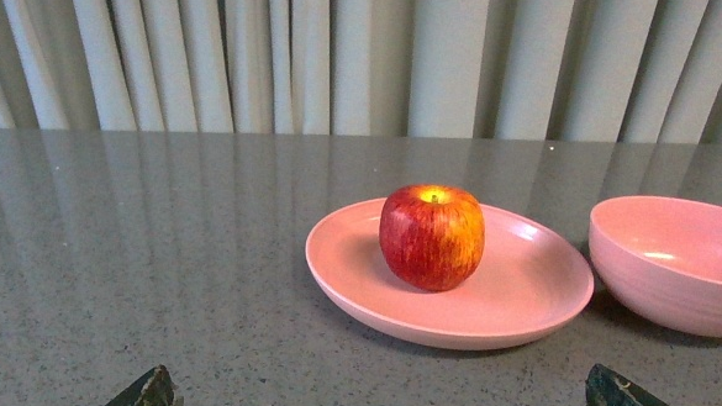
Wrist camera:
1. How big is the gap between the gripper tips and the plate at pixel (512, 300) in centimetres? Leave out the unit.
25.9
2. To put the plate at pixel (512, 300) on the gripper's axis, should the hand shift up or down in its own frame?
down
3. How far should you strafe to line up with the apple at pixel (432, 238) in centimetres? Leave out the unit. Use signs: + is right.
5.8
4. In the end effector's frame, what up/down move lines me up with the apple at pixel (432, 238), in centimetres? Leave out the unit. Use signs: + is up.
-6.9
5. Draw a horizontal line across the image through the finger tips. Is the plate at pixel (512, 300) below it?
no
